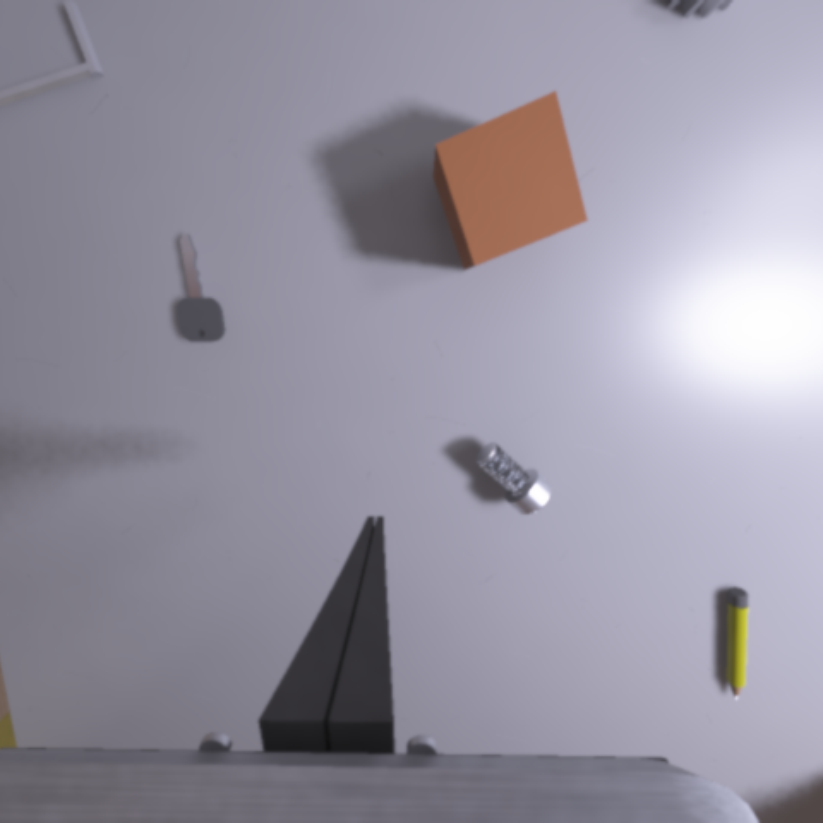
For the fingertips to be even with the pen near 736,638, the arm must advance eight centimetres.
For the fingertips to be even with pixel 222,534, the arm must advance nine centimetres.
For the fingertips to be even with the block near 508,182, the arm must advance four centimetres.
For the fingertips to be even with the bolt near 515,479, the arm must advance seven centimetres.
